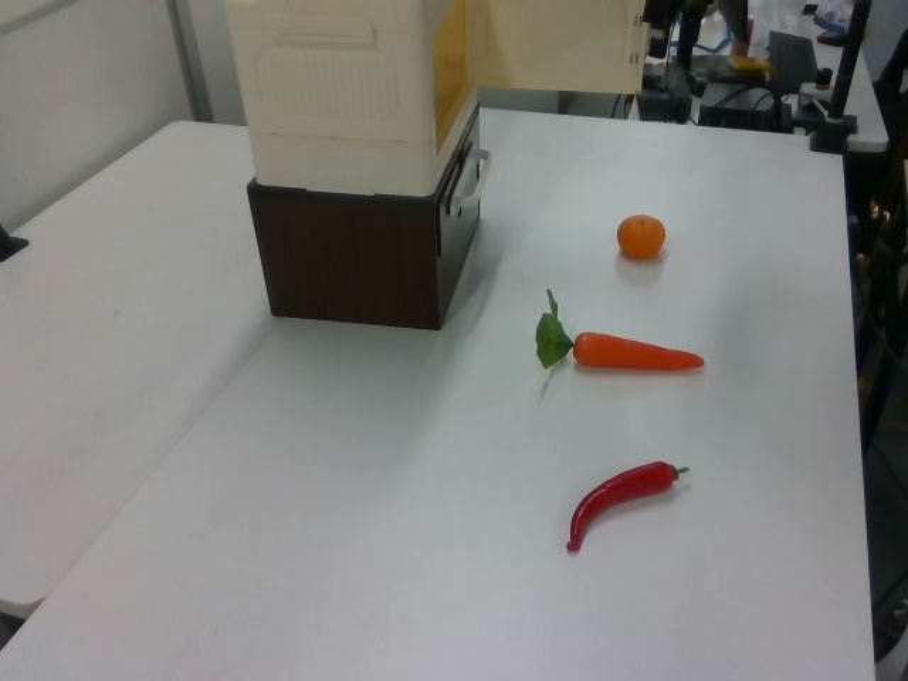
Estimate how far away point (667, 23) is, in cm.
105.6
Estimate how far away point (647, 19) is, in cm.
105.1
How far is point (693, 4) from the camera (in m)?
1.128
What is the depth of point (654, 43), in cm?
107.7
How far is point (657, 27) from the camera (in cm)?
106.2
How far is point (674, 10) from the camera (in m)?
1.055
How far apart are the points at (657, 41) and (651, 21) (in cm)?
3.2
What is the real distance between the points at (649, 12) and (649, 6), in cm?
0.7
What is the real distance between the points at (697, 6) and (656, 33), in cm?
10.0
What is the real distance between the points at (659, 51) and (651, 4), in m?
0.059
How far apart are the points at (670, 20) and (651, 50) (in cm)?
4.2
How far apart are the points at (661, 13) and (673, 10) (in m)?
0.028
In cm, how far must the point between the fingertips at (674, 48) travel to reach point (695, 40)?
4.4
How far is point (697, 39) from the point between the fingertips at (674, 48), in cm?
4.5
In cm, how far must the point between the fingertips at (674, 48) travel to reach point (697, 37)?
4.5
